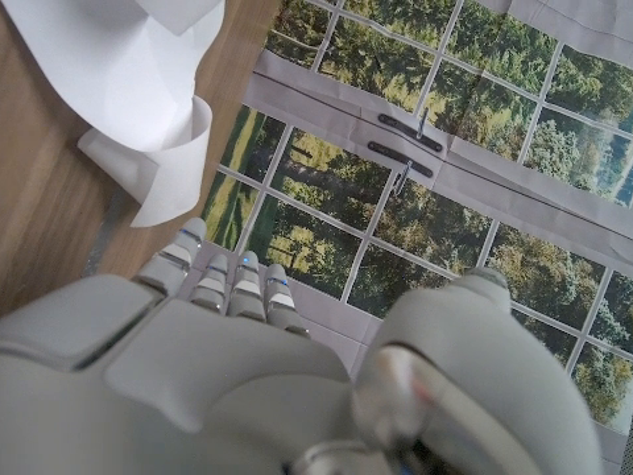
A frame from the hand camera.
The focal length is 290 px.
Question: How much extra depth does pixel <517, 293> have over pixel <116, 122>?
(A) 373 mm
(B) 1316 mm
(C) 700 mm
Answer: (A)

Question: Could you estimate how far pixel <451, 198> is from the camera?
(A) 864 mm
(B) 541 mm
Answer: (B)

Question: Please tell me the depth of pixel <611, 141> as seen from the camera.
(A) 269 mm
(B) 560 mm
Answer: (B)

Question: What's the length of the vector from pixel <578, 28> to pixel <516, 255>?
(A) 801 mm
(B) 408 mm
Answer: (B)

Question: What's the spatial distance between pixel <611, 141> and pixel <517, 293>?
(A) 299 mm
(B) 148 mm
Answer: (A)

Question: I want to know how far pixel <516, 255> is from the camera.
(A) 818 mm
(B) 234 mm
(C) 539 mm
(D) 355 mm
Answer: (C)

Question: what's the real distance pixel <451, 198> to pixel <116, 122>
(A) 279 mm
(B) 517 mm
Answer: (B)

